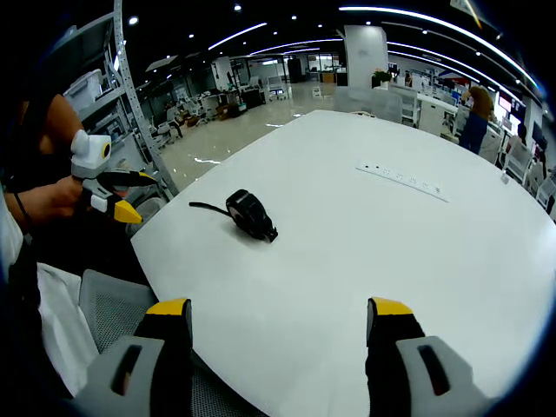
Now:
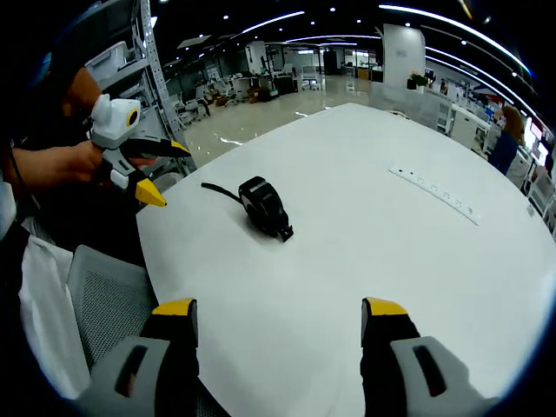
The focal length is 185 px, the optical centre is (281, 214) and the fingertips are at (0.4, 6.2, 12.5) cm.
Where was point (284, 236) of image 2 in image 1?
[271, 237]
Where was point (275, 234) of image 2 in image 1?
[262, 237]
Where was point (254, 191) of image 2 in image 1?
[240, 202]
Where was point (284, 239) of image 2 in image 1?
[271, 240]
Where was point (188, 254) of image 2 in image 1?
[187, 266]
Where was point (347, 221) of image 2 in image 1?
[323, 219]
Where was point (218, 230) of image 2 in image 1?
[211, 241]
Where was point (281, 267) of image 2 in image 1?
[270, 267]
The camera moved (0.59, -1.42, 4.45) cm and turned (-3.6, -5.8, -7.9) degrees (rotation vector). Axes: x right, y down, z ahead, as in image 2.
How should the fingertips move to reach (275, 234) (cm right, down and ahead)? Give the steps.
Match in image 1: (262, 237)
Lens distortion: small
Corrected for the turn = (262, 237) rotated by (3.6, 5.8, 7.9) degrees = (279, 224)
Parallax in y = 224 - 234 = -10 px
Pixels from centre = 224 - 214 = 10 px
Depth = (focal length * move down - pixels from centre * move ahead) / parallax = (185 * (-1.42) - 10 * 4.45) / (-10) = (-262.7 - 44.5) / (-10) = -307.2 / (-10) = 30.7 cm
Right of the camera = (x - centre x) * depth / focal length = (275 - 281) * 30.7 / 185 = -1.0 cm
Down from the camera = (y - centre y) * depth / focal length = (234 - 214) * 30.7 / 185 = 3.3 cm
Offset = (right, down, depth) - fingertips = (-1.0, 3.3, 30.7) - (0.4, 6.2, 12.5) = (-1.4, -2.9, 18.2) cm
Between the fingers? no
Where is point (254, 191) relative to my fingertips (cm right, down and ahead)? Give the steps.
Match in image 1: (240, 202)
Lens distortion: small
Corrected for the turn = (240, 202) rotated by (3.6, 5.8, 7.9) degrees = (262, 186)
Parallax in x = 262 - 254 = 8 px, too small to triangulate
Estimated depth ≈ 27.8 cm
Right of the camera = (x - centre x) * depth / focal length = (254 - 281) * 27.8 / 185 = -4.1 cm
Down from the camera = (y - centre y) * depth / focal length = (191 - 214) * 27.8 / 185 = -3.5 cm
Offset = (right, down, depth) - fingertips = (-4.1, -3.5, 27.8) - (0.4, 6.2, 12.5) = (-4.5, -9.7, 15.3) cm
Between the fingers? no
